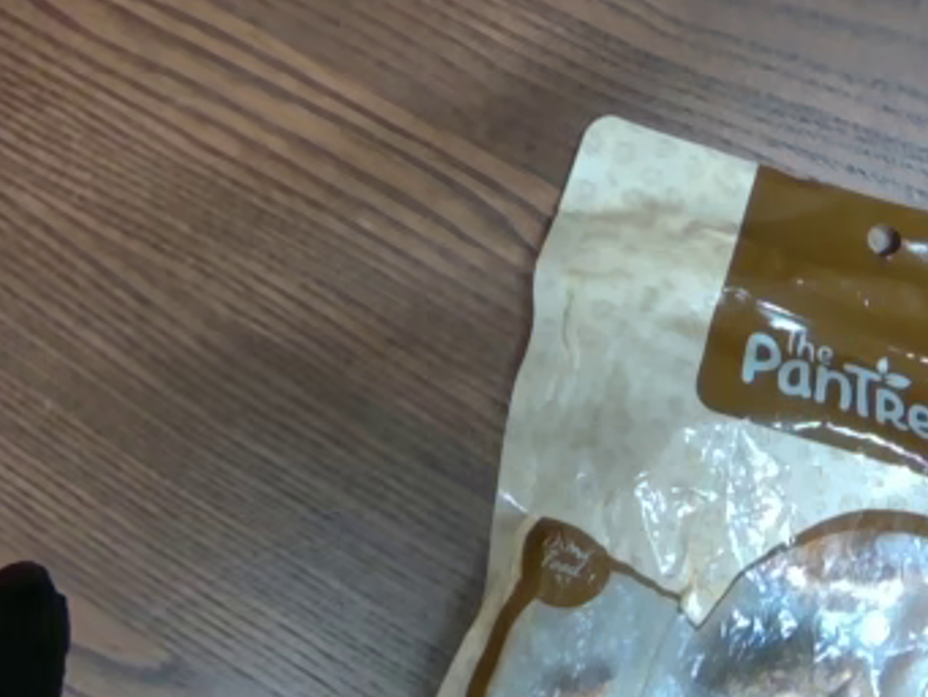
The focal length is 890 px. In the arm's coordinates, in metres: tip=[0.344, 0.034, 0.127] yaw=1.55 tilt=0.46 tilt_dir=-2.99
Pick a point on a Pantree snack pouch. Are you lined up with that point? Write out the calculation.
Pantree snack pouch: at (850, 407)
Spot straight below the gripper: (555, 442)
Offset right in the picture ~ 0.066 m
Offset up in the picture ~ 0.010 m
Picture right, in the arm's axes = (cos(yaw), sin(yaw)) = (cos(1.55), sin(1.55)) = (0.021, 1.000)
Picture up, in the arm's axes = (-sin(yaw), cos(yaw)) = (-1.000, 0.021)
Move = offset right * picture right + offset up * picture up = 0.066 * (0.021, 1.000) + 0.010 * (-1.000, 0.021) = (-0.009, 0.066) m
Goal = tip + move = (0.344, 0.034) + (-0.009, 0.066) = (0.335, 0.100) m
Length of the move = sqrt((-0.009)**2 + 0.066**2) = 0.067 m
Lined up (within 0.02 m)? 0.067 >= 0.02, so no
